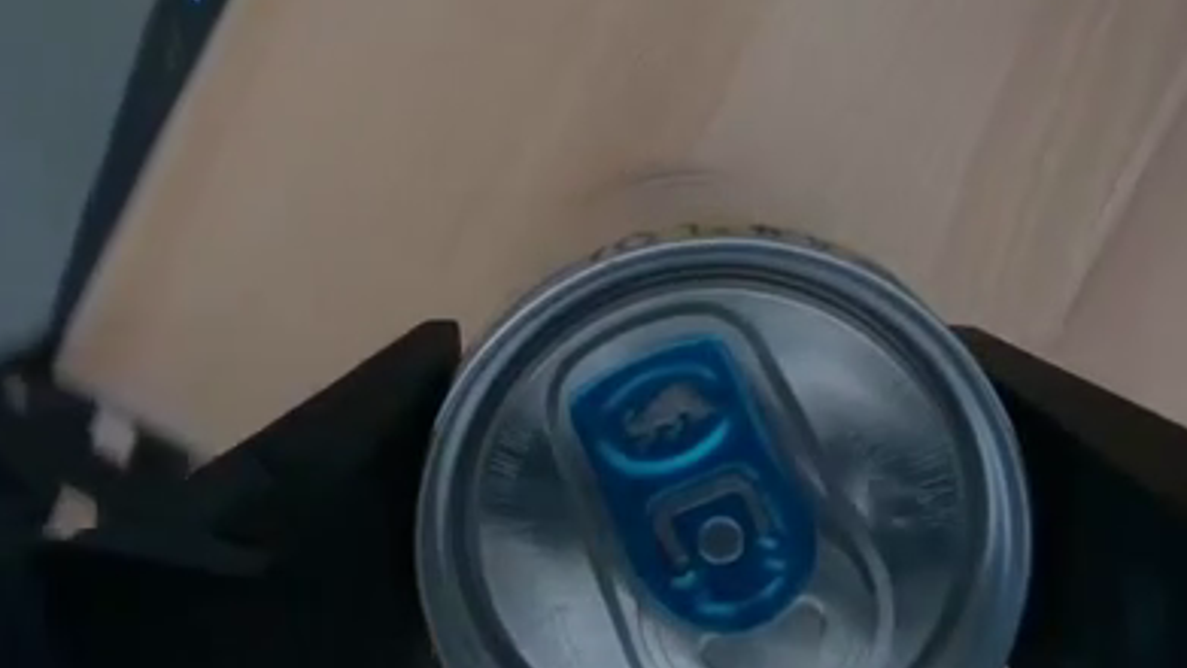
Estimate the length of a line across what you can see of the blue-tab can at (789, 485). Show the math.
True size ~ 5.0 cm
Opposite edges: (423, 485), (1021, 485)
Size in the image = 1021 - 423 = 598 px
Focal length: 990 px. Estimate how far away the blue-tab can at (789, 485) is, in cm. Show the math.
Distance from the camera = focal length * true size / size in the image = 990 * 5.0 / 598 = 8.3 cm
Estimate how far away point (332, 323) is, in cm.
21.8
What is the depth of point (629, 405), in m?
0.083
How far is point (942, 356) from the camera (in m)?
0.081
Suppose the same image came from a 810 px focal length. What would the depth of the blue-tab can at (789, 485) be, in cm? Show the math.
Distance from the camera = focal length * true size / size in the image = 810 * 5.0 / 598 = 6.8 cm
